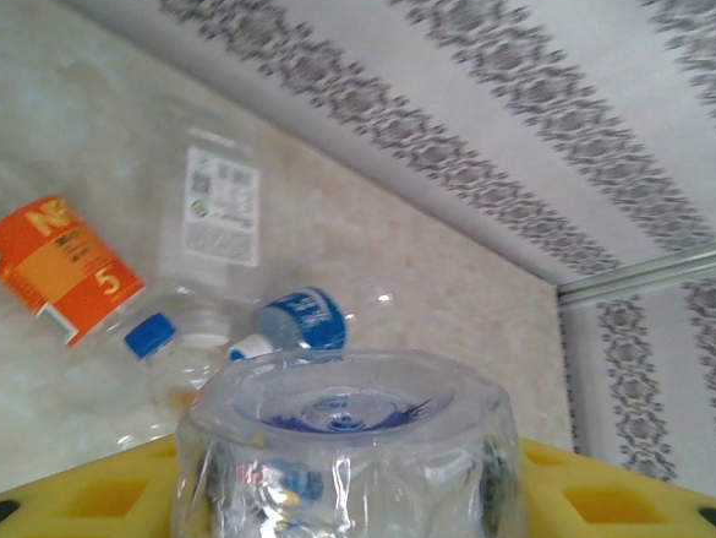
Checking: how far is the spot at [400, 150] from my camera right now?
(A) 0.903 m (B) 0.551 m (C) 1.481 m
B

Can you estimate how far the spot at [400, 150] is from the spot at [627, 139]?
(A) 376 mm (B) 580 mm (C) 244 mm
C

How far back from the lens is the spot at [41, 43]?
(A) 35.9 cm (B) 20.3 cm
A

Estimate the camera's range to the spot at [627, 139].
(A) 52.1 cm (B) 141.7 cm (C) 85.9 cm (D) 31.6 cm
A

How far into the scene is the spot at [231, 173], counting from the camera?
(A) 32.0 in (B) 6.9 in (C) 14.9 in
C

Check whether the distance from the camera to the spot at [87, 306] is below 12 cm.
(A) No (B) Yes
A

